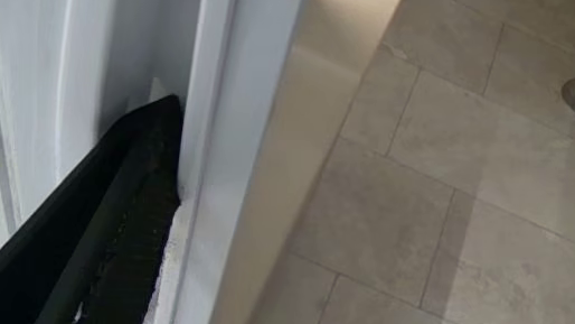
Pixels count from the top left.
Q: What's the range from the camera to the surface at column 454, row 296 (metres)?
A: About 1.52 meters
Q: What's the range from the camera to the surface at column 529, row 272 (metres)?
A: About 1.61 meters
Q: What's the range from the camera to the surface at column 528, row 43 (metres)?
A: About 2.03 meters
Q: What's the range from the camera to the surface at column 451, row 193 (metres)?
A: About 1.66 meters
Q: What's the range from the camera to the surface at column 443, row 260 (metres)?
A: About 1.56 meters
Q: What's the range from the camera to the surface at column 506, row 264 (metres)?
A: About 1.60 meters
